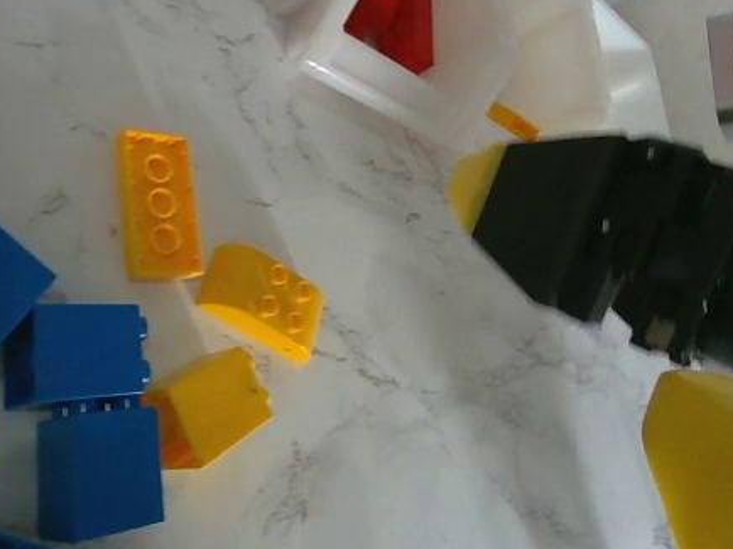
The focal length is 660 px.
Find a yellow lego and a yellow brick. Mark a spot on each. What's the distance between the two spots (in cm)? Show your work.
Yellow lego: at (161, 227), depth ≈ 27.9 cm
Yellow brick: at (250, 291), depth ≈ 29.2 cm
Offset across the image ≈ 4.7 cm
Depth offset = 29.2 − 27.9 = 1.3 cm
Straight-line distance = √(offset across the image² + depth offset²) = √(4.7² + 1.3²) = 4.9 cm
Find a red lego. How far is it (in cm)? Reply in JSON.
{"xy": [407, 38], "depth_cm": 42.2}
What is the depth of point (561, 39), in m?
0.515
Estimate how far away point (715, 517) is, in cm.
8.4
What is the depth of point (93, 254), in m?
0.269
